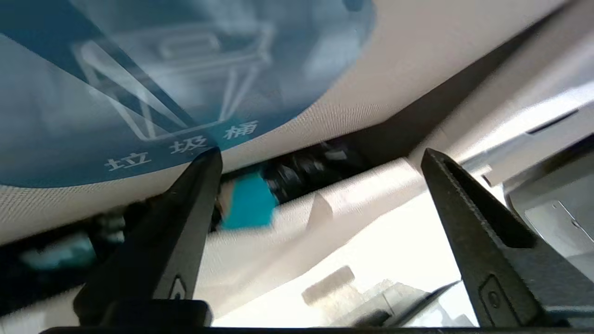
Point 533,24 lies at roughly 6.5 inches from the camera.
Looking through the camera, point 580,252 is about 33.1 inches away.
Checking point 517,155 against point 529,74, the farther from the camera turns out to be point 517,155.
Point 517,155 and point 529,74 are 34.4 inches apart.
The depth of point 567,244 is 33.8 inches.
In this image, the depth of point 355,315 is roughly 27.2 inches.
Point 350,285 lies at roughly 28.4 inches from the camera.
Between point 567,244 and point 355,315, the distance is 26.7 inches.
